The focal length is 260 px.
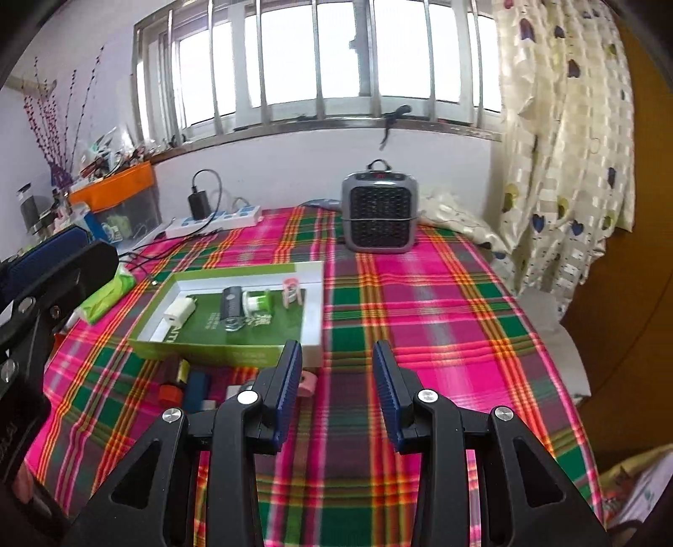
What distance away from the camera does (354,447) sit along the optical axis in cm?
17.9

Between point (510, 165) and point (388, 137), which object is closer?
point (510, 165)

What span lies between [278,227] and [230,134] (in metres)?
0.306

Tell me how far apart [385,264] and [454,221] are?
0.214m

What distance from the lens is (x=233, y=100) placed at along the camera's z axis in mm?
562

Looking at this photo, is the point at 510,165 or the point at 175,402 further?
the point at 510,165

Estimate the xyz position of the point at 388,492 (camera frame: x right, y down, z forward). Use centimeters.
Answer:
(4.0, 15.6, 14.2)

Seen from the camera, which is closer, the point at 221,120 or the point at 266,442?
the point at 266,442

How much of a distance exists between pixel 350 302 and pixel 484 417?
0.850ft

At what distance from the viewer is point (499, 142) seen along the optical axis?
508 millimetres

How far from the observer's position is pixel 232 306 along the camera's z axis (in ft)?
0.968

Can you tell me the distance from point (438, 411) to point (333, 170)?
2.034 ft

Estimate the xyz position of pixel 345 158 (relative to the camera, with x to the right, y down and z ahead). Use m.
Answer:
(0.026, -0.302, 0.582)

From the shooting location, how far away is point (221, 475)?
4.3 centimetres

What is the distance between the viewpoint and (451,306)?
30.5cm

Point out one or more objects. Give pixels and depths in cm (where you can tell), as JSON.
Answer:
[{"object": "green-and-white spool", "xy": [258, 302], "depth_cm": 29.9}, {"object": "white charger", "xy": [180, 311], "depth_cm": 29.5}, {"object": "pink case", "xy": [306, 383], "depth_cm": 21.4}, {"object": "pink clip", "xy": [290, 290], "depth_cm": 32.5}, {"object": "grey heater", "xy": [379, 212], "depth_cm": 37.3}, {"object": "curtain", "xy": [564, 147]}]

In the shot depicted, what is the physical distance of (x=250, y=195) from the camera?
2.113 ft

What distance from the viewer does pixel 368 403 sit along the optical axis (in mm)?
212
